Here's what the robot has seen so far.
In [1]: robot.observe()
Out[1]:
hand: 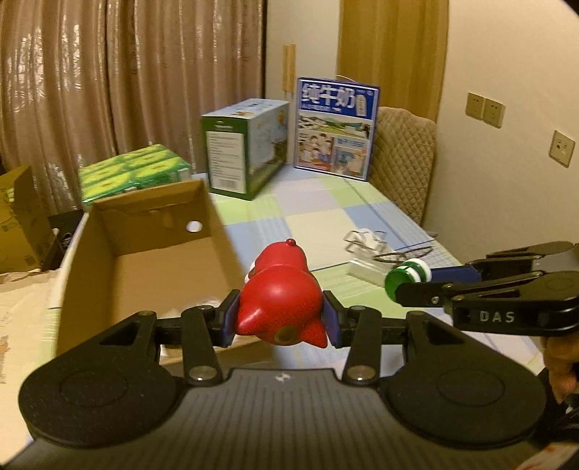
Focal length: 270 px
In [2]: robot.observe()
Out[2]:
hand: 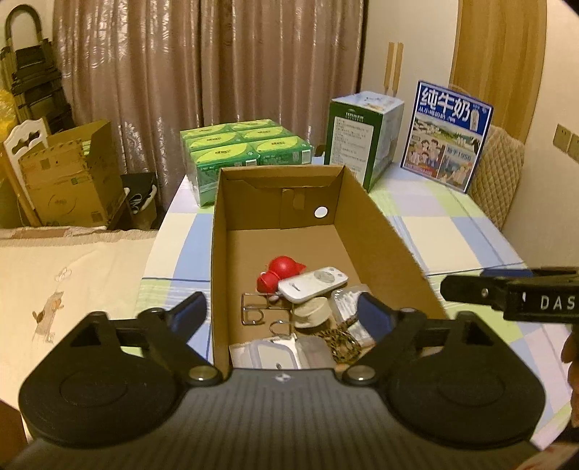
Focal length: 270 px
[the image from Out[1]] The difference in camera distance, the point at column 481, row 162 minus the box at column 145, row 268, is 339 mm.
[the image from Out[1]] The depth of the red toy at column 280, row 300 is 123 mm.
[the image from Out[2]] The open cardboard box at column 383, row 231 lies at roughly 335 mm from the camera.
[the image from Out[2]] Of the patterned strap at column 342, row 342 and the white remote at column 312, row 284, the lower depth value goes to the patterned strap.
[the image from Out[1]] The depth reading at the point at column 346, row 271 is 460 mm.
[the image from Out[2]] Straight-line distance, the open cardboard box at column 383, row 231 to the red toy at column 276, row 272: 154 mm.
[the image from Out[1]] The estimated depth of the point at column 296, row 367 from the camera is 312 mm.
